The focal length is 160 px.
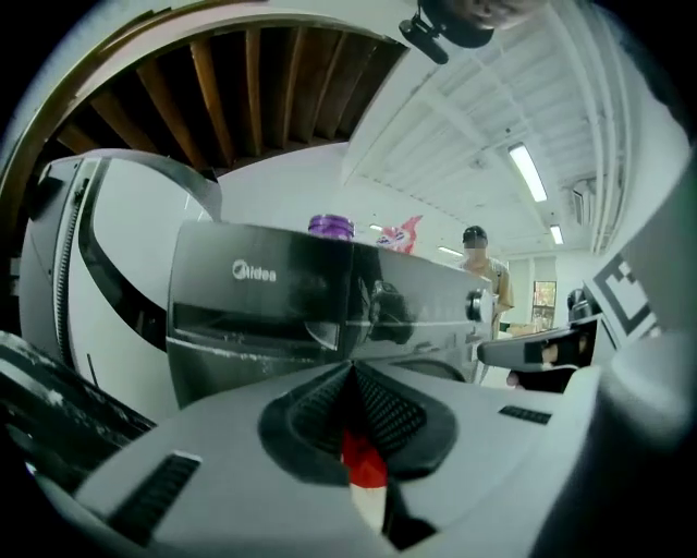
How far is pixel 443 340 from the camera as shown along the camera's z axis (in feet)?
0.744

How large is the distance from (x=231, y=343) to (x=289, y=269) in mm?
93

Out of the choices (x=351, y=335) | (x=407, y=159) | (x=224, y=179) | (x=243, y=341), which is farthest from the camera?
(x=407, y=159)

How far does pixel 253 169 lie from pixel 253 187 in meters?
0.199

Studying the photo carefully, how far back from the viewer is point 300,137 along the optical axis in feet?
4.321

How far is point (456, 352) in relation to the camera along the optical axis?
24.0 cm

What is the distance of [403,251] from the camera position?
1.730 feet

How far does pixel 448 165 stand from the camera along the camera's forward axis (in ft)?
5.683

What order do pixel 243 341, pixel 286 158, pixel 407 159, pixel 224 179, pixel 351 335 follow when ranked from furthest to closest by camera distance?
1. pixel 407 159
2. pixel 286 158
3. pixel 224 179
4. pixel 351 335
5. pixel 243 341

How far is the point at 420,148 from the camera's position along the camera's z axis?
159.3cm

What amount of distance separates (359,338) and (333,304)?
1.90 inches

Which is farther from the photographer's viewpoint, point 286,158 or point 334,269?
point 286,158

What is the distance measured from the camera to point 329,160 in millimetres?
1563

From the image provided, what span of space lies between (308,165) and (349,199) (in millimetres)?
1635

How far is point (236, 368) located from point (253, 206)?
1.596 m

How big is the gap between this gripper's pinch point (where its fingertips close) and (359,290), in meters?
0.082

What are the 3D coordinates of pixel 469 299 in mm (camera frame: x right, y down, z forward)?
(227, 34, 267)

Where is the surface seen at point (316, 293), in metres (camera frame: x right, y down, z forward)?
(-0.033, 0.013, 0.164)

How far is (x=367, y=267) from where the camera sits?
185 mm

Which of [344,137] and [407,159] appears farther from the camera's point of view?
[407,159]

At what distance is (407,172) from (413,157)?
1.069ft

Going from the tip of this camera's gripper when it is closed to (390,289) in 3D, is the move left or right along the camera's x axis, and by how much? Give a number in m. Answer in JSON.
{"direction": "right", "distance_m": 0.042}

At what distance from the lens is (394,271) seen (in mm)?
198

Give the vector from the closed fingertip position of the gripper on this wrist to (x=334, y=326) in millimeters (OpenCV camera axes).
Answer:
(-23, -6, 58)

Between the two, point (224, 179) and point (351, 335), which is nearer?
point (351, 335)

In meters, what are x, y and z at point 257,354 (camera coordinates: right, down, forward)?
(-0.089, 0.072, 0.141)

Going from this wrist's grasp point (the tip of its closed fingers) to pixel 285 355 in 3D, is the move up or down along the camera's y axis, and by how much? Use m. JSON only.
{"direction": "down", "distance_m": 0.022}
